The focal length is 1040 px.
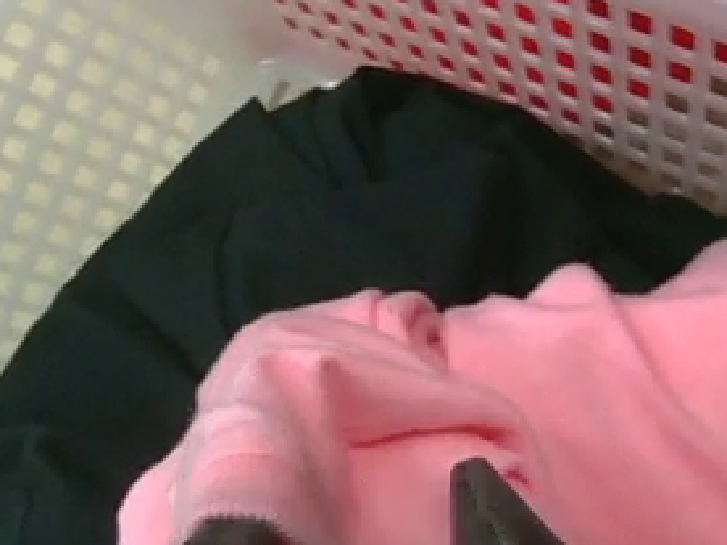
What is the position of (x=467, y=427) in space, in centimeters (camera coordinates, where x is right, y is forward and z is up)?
(1.7, 17.1, -2.6)

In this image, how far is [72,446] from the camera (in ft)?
0.873

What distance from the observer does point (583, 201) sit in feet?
0.919

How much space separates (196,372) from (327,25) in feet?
0.392

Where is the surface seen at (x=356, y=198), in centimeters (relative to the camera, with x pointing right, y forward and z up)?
(-0.2, 26.9, 1.8)

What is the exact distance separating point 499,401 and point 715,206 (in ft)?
0.481

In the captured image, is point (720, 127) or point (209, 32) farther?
point (209, 32)

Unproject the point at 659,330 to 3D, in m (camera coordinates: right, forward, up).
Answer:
(0.061, 0.213, -0.012)

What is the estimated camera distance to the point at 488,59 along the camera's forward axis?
28.9 centimetres

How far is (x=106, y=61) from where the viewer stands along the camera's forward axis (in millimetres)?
328

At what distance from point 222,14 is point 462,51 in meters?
0.091

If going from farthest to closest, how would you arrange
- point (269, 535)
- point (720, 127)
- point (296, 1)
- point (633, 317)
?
1. point (296, 1)
2. point (720, 127)
3. point (633, 317)
4. point (269, 535)

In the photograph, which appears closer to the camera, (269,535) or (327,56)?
(269,535)

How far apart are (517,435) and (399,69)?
0.579 ft

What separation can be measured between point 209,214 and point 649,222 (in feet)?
0.411

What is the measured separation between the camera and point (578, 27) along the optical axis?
0.823ft

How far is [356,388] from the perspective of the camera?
0.161 metres

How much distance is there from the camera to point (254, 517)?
0.116m

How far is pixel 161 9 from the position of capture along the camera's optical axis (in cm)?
33.2

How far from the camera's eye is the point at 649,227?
29.0 cm

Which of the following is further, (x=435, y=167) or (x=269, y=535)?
(x=435, y=167)

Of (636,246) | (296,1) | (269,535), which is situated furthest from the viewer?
(296,1)

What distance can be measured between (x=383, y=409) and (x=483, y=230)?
0.344ft
